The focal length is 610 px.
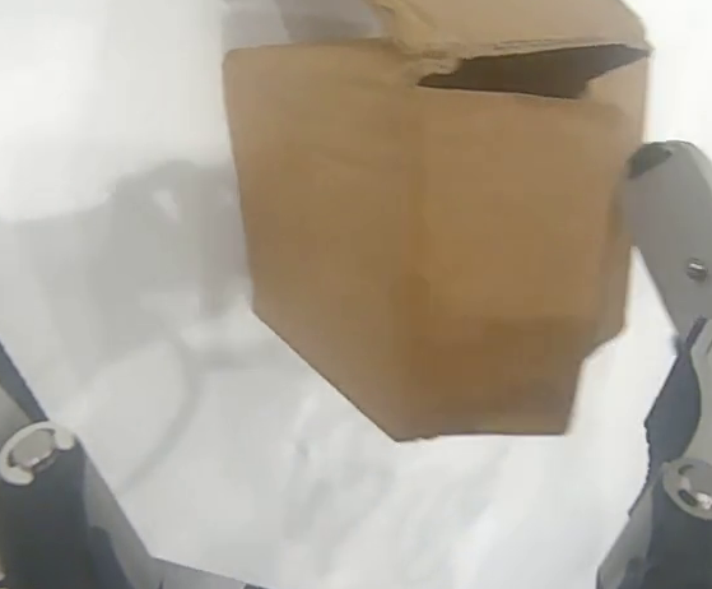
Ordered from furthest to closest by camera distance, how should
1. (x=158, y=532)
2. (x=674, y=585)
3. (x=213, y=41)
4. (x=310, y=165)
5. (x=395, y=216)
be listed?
(x=158, y=532)
(x=213, y=41)
(x=310, y=165)
(x=395, y=216)
(x=674, y=585)

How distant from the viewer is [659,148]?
5.14 inches

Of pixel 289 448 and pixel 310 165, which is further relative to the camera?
pixel 289 448

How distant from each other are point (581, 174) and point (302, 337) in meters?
0.085

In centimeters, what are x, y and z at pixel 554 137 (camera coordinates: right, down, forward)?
(4.0, -3.2, 12.1)

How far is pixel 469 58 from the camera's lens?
11.7 cm

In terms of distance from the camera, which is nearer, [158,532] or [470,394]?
[470,394]

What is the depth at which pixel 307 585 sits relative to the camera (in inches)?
10.37

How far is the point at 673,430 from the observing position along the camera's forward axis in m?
0.099

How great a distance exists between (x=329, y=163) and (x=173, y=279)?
7.3 centimetres

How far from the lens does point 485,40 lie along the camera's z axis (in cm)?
11.6

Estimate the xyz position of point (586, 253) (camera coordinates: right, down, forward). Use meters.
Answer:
(0.051, -0.009, 0.133)

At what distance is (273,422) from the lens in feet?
0.727

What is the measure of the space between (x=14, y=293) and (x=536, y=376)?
13.4cm

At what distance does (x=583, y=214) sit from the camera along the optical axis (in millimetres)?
129

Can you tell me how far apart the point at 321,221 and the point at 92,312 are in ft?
0.249

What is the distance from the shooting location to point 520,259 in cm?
12.7

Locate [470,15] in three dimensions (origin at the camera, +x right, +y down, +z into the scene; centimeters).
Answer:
(2.3, -5.5, 11.9)

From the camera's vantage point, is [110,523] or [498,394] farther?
[498,394]

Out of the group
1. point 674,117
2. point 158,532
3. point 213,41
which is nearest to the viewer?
point 213,41

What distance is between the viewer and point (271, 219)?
0.167m

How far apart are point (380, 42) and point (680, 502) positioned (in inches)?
3.75

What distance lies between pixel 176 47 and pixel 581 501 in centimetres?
35.0
